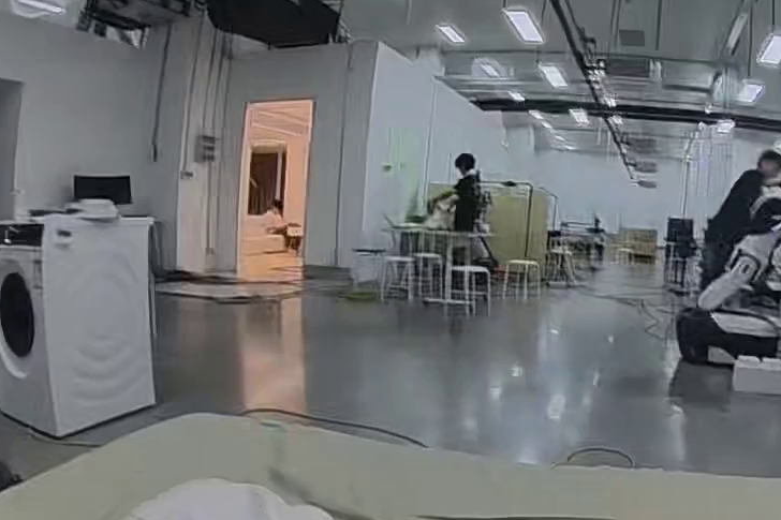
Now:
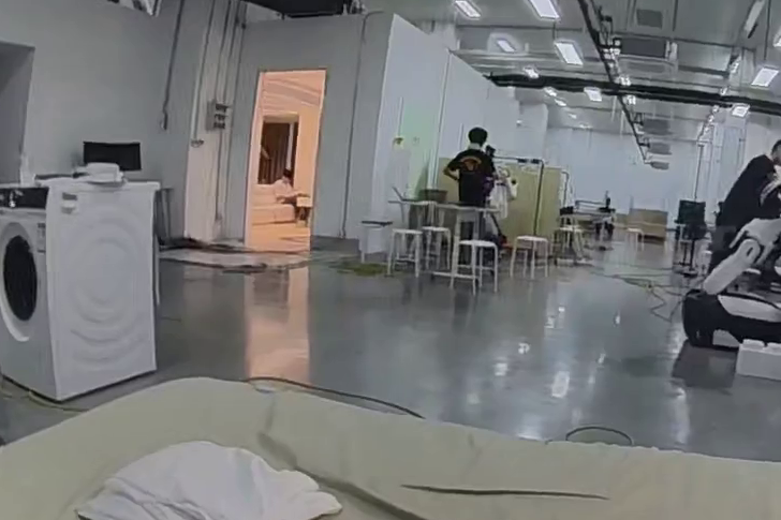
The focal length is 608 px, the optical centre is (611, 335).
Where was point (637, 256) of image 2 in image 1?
[628, 276]
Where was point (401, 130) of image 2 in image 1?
[390, 157]
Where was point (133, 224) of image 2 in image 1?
[129, 259]
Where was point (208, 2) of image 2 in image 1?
[194, 34]
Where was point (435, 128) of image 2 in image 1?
[422, 154]
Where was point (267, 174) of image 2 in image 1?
[257, 204]
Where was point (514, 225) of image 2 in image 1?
[505, 249]
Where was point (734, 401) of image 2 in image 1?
[731, 417]
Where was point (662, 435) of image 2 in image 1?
[662, 454]
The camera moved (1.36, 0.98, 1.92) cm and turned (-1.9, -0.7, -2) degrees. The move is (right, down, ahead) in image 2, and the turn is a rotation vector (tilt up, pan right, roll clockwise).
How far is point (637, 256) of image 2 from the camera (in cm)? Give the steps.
Same point in image 1: (628, 276)
Lens distortion: small
Without the rotation = (628, 276) rotated by (1.9, 0.7, 2) degrees = (638, 256)
Parallax in x = 638 - 637 = 1 px, too small to triangulate
Depth by eye ≈ 674.9 cm
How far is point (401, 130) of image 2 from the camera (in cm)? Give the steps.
Same point in image 1: (390, 157)
Lens distortion: too large to triangulate
Depth by eye ≈ 671.3 cm
